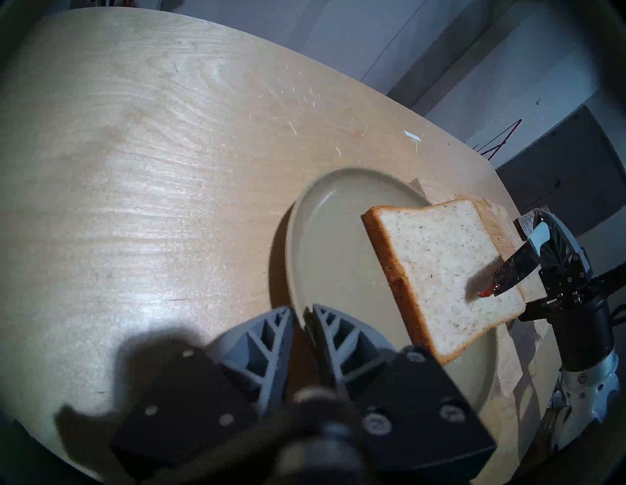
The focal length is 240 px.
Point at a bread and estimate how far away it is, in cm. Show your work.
Location: (438, 255)
Opposite edges: (409, 208), (477, 338)
Size in the image = √((477 − 409)² + (338 − 208)²) = 147 px
Actual size ≈ 10.8 cm
Distance = focal length × actual size / size in the image = 240 × 10.8 / 147 = 17.6 cm
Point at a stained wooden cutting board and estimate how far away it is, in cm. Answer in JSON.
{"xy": [496, 219], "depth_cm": 37.7}
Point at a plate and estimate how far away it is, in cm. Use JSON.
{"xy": [333, 266], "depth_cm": 14.7}
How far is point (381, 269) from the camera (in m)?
0.17
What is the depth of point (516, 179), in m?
3.28
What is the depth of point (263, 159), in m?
0.18
